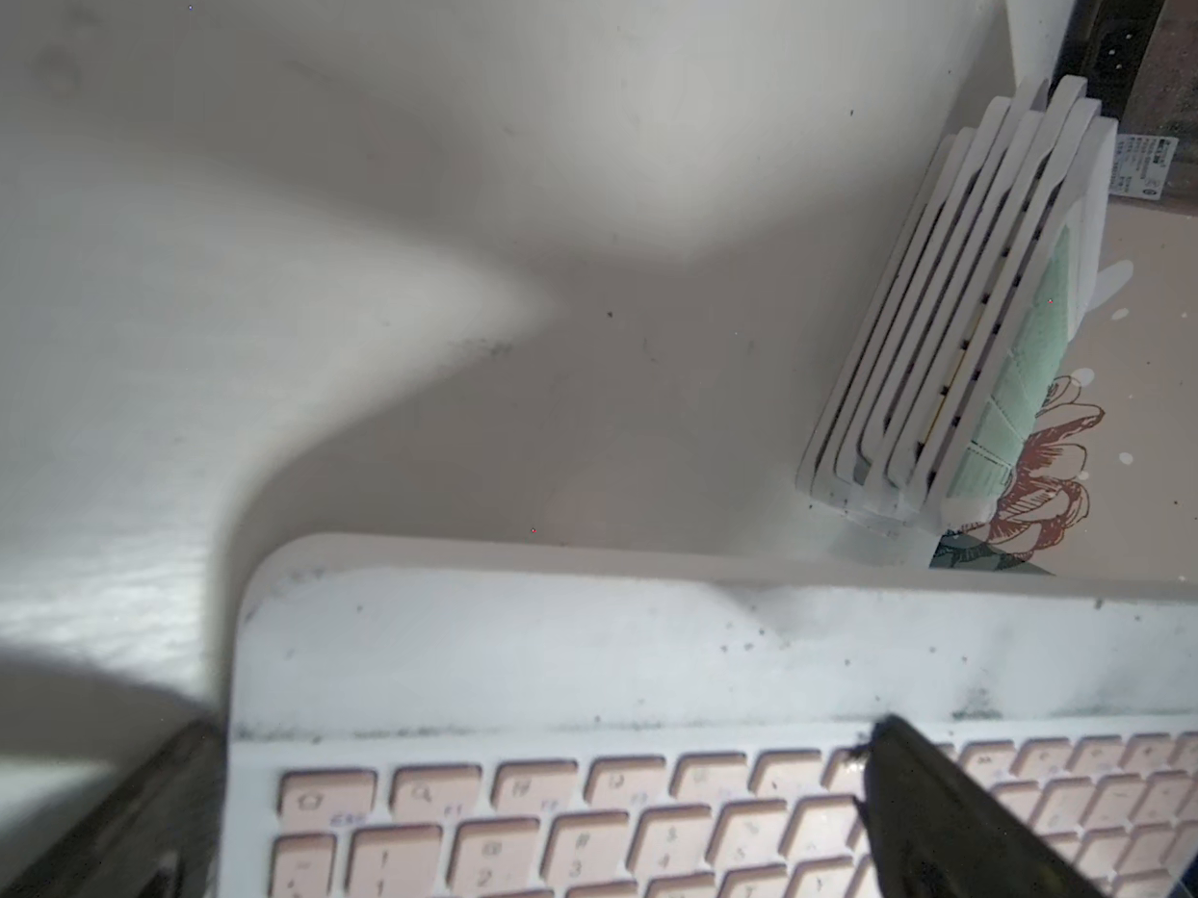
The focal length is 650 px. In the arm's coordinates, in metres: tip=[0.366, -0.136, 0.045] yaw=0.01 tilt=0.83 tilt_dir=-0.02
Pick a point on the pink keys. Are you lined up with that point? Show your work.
Pink keys: pixel (519, 873)
Spot straight below the gripper: (527, 734)
Gap right in the picture ~ -0.004 m
Gap up in the picture ~ -0.027 m
Picture right, in the arm's axes = (cos(yaw), sin(yaw)) = (cos(0.01), sin(0.01)) = (1.000, 0.010)
Picture up, in the arm's axes = (-sin(yaw), cos(yaw)) = (-0.010, 1.000)
Move = gap right * picture right + gap up * picture up = -0.004 * (1.000, 0.010) + (-0.027) * (-0.010, 1.000) = (-0.004, -0.027) m
Target = tip + move = (0.366, -0.136) + (-0.004, -0.027) = (0.362, -0.163) m
Distance to move = sqrt((-0.004)**2 + (-0.027)**2) = 0.027 m
Lined up (within 0.02 m)? 0.027 >= 0.02, so no
